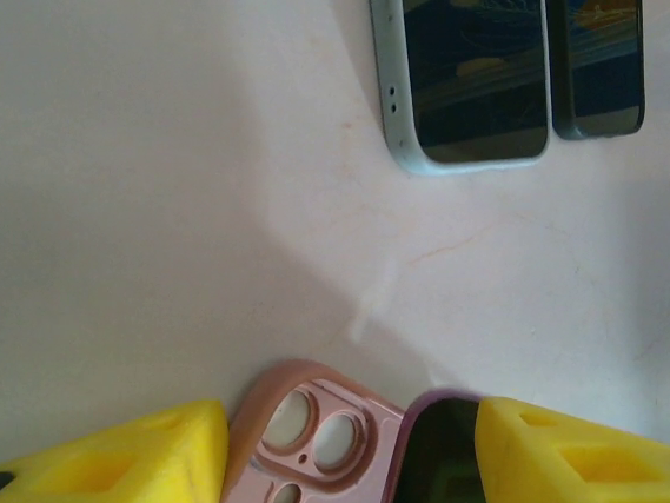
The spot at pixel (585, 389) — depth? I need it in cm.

about 20.5 cm

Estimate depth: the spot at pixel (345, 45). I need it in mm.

about 122 mm

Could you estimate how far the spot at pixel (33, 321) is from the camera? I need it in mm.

about 82 mm

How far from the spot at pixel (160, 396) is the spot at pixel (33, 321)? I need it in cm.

about 2.8 cm

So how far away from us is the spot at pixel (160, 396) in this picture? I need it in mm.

about 95 mm

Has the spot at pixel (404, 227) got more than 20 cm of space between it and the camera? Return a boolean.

false

